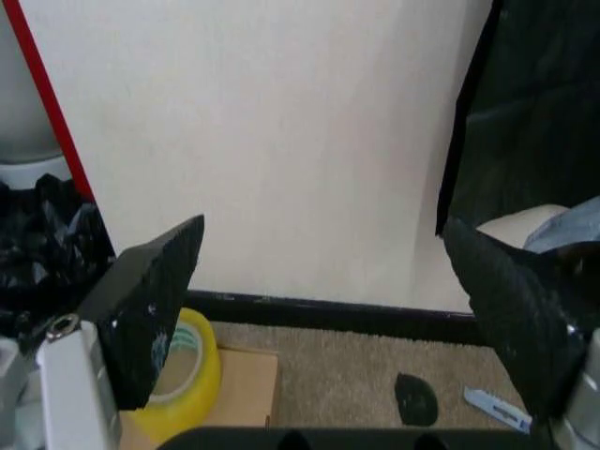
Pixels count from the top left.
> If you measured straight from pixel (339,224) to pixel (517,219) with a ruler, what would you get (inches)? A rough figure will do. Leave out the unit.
9
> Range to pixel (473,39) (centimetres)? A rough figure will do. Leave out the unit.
30
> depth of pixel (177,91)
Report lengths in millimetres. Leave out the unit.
357
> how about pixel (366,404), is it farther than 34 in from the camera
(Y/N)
N
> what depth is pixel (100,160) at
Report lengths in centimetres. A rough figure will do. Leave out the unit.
41
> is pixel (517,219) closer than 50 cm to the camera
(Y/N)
Y
